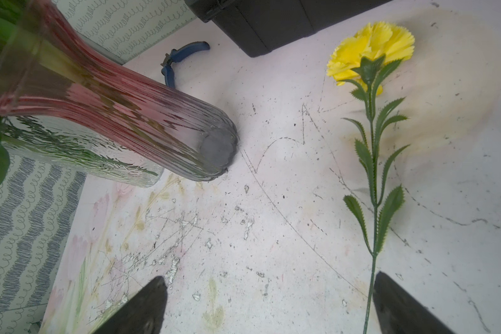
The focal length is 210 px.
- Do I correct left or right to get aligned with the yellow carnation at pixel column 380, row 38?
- right
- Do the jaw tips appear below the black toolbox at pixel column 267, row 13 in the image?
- yes
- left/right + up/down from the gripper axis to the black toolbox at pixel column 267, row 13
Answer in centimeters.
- left by 0.3 centimeters, up by 12.6 centimeters
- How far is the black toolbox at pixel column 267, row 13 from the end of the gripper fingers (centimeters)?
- approx. 27.2 centimeters
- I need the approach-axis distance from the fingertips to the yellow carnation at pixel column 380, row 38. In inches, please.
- approx. 5.5 inches
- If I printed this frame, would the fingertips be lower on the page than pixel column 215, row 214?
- yes
